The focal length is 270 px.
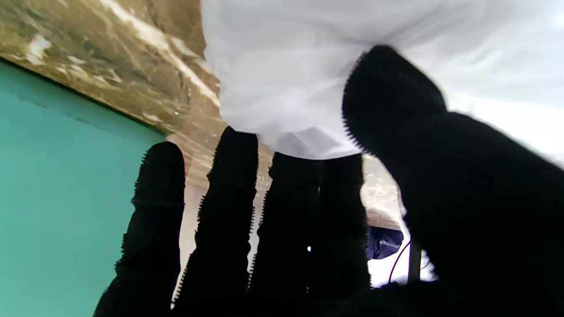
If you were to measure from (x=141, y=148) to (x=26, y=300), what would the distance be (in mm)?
106

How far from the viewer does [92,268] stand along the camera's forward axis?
0.510ft

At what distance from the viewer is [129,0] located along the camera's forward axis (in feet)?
0.268

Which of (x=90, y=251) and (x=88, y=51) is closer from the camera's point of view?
(x=88, y=51)

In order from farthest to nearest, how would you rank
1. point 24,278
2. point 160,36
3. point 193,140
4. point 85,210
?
point 193,140, point 85,210, point 24,278, point 160,36

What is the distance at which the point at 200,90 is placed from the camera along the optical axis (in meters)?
0.134

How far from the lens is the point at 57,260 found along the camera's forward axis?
5.57 inches

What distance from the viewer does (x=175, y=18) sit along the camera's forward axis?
0.087 m

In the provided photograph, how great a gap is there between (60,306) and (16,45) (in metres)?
0.138

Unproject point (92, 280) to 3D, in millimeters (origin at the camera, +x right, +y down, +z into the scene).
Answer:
(-115, 74, 155)

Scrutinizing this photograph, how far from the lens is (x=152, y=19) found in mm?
89

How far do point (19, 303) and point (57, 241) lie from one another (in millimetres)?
33

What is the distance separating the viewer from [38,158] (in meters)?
0.138

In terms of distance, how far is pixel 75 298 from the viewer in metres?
0.147

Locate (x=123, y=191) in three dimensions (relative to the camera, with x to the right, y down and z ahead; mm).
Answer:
(-108, 22, 176)

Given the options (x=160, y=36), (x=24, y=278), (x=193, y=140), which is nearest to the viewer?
(x=160, y=36)

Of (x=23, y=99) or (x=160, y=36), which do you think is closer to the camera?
(x=160, y=36)

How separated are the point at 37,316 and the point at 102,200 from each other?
67mm

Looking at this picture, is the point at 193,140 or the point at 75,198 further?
the point at 193,140

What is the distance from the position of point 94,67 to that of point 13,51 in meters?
0.039

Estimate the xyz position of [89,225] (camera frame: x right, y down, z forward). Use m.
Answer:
(-0.118, 0.041, 0.157)

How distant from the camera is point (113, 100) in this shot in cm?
16.4

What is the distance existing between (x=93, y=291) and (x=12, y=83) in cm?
12.6
